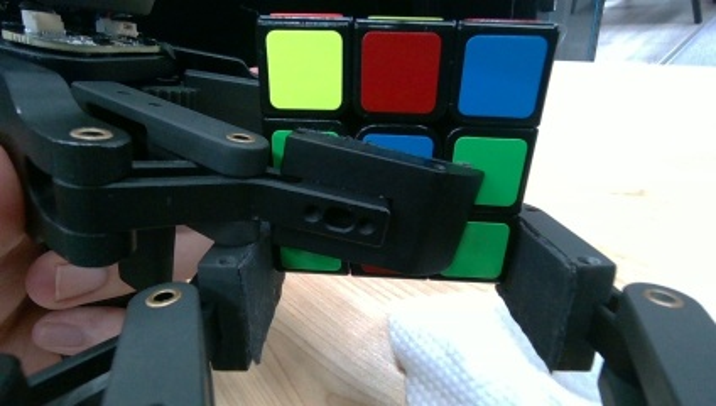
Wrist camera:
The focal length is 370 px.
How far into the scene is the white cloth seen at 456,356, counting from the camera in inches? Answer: Approximately 6.7 inches
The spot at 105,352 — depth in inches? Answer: Approximately 2.5 inches
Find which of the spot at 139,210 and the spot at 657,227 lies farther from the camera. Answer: The spot at 657,227
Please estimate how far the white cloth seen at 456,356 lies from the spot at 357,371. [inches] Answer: Approximately 1.9 inches
